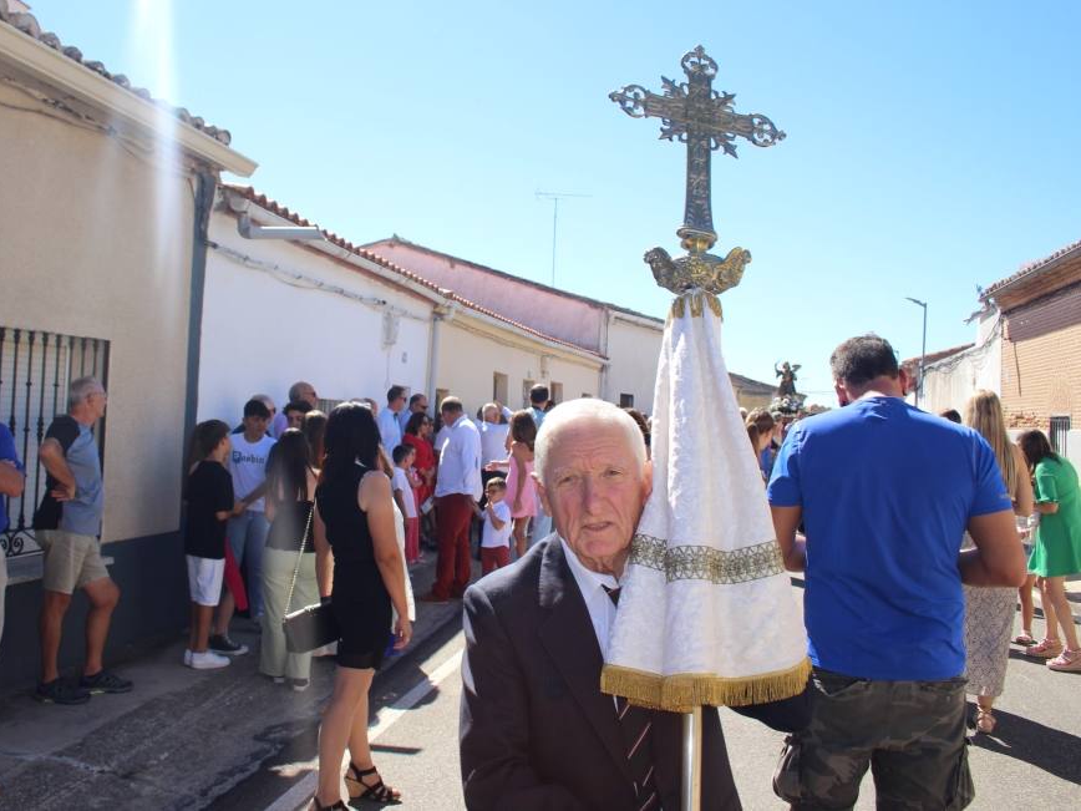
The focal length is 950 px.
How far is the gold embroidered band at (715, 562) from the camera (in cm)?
189.0
